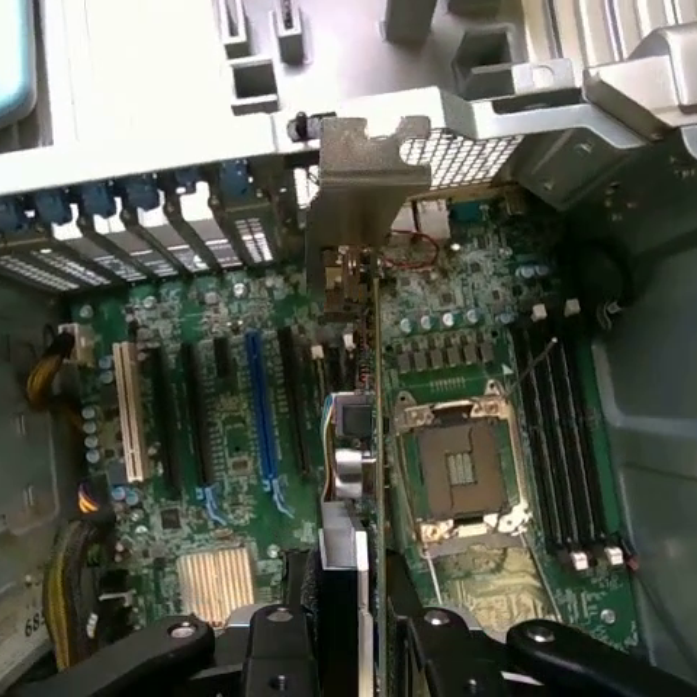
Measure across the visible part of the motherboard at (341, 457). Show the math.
True size ~ 31.6 cm
Edge pixels: (80, 500), (600, 415)
Apparent size = sqrt((600 - 80)**2 + (500 - 415)**2) = 527 px
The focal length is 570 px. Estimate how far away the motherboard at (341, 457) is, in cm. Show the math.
Distance from the camera = focal length * true size / apparent size = 570 * 31.6 / 527 = 34.2 cm
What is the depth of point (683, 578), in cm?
28.9
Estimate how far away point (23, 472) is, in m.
0.304
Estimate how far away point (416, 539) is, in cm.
34.6
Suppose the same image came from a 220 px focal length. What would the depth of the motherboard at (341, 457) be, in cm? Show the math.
Distance from the camera = focal length * true size / apparent size = 220 * 31.6 / 527 = 13.2 cm
